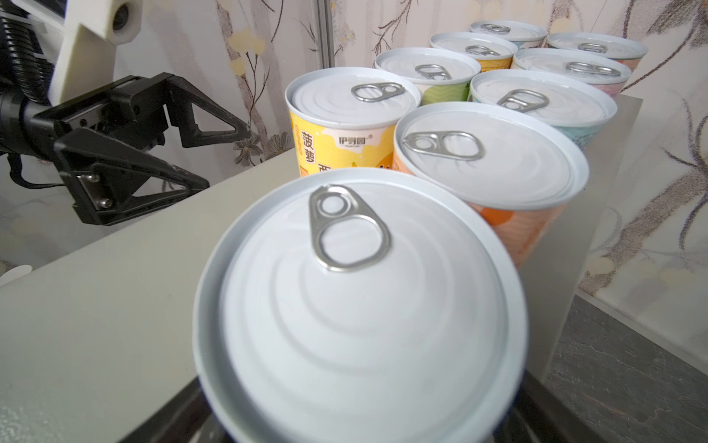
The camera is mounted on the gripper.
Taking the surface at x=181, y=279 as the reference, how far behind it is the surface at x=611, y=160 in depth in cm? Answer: around 8.0 cm
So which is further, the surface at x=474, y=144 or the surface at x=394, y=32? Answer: the surface at x=394, y=32
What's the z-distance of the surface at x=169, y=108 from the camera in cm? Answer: around 25.2 cm
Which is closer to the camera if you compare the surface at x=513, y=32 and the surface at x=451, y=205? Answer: the surface at x=451, y=205
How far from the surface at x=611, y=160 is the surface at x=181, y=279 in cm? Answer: around 32.0 cm
